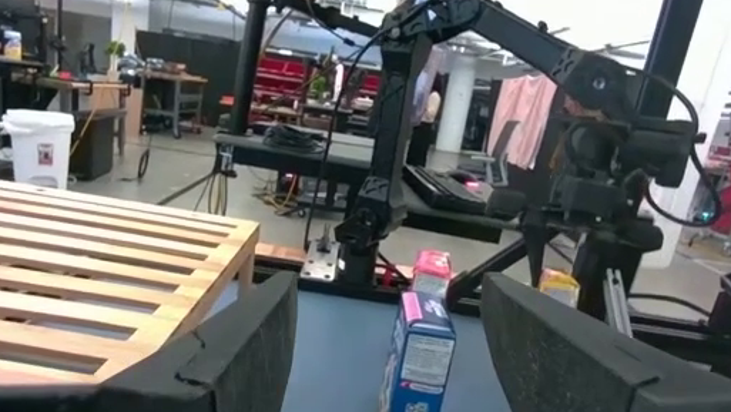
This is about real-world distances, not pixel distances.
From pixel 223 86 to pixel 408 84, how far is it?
17.307ft

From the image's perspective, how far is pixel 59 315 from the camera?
214 millimetres

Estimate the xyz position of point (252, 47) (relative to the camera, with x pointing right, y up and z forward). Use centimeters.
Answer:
(-28.2, 39.4, 114.3)

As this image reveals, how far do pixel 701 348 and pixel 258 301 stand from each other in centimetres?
84.8

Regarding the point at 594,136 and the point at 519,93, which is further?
the point at 519,93

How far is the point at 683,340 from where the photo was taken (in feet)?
2.339

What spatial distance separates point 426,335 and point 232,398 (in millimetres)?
323

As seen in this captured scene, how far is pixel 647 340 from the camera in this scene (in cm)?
71.6

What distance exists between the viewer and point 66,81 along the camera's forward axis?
388.0 centimetres

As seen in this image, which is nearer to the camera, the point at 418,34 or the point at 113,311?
the point at 113,311

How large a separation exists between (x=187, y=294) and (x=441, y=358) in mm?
212

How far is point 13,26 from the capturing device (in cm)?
341.6

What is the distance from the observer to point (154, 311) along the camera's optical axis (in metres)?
0.242

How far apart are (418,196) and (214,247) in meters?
0.908

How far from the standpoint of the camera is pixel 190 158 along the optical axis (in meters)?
5.166

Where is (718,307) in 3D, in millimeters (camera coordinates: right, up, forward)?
(562, -161, 746)

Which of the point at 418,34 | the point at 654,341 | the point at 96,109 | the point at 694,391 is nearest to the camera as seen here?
the point at 694,391

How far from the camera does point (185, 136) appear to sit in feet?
18.537

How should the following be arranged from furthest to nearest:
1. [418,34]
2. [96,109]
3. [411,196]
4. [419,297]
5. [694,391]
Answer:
1. [96,109]
2. [411,196]
3. [418,34]
4. [419,297]
5. [694,391]

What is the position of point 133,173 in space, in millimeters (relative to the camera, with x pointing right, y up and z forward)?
(-2260, 317, 4396)

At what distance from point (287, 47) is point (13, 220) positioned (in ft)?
15.303

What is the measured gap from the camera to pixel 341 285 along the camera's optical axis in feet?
2.257

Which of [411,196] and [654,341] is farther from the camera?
[411,196]
